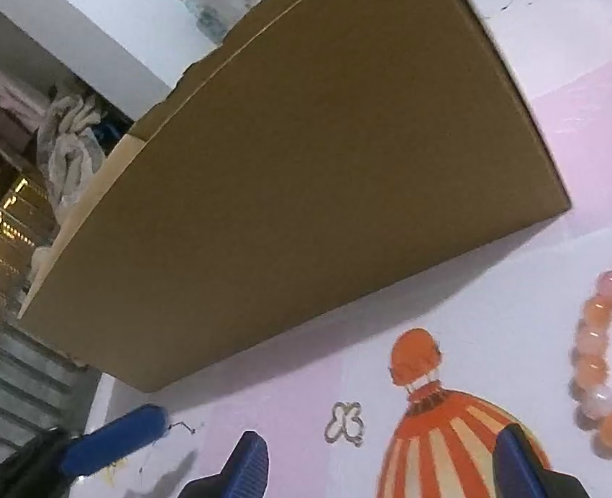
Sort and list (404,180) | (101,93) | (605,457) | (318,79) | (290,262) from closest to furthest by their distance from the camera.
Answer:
1. (605,457)
2. (318,79)
3. (404,180)
4. (290,262)
5. (101,93)

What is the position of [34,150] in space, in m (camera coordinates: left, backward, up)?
(1.482, -2.043, 0.590)

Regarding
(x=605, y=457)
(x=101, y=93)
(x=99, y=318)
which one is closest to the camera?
(x=605, y=457)

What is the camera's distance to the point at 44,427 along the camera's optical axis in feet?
6.805

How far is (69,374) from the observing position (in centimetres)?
228.4

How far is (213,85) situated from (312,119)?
3.1 cm

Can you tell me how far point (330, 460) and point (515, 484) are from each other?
0.086 meters

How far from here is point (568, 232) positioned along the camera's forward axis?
136 mm

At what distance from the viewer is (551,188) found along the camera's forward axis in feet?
0.444

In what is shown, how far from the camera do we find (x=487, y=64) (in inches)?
4.26

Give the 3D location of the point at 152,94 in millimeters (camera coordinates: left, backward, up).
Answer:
(665, -1735, 670)

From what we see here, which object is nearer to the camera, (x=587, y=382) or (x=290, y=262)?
(x=587, y=382)

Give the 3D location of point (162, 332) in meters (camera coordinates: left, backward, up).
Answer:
(0.079, -0.229, -0.042)

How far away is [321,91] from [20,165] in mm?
2539

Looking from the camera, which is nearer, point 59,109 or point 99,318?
point 99,318

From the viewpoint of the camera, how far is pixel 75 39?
153.9 cm

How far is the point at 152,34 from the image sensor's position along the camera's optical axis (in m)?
1.708

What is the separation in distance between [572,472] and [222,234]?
0.143 metres

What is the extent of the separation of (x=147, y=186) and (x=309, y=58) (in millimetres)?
73

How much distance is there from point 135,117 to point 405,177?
1960 millimetres

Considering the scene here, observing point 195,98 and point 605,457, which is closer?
point 605,457

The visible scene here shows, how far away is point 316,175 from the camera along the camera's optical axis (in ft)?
0.474

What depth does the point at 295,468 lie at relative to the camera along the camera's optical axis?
0.533 ft
